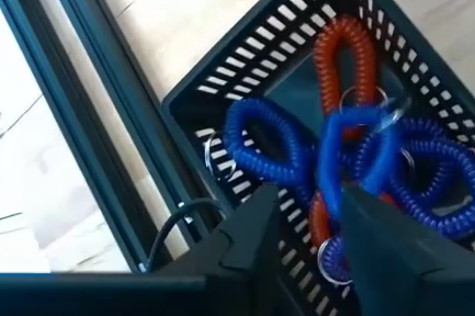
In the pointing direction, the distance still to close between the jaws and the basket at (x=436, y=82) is 1.7 inches.
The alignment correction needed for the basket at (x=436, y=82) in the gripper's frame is 2.1 inches right and 1.1 inches up.
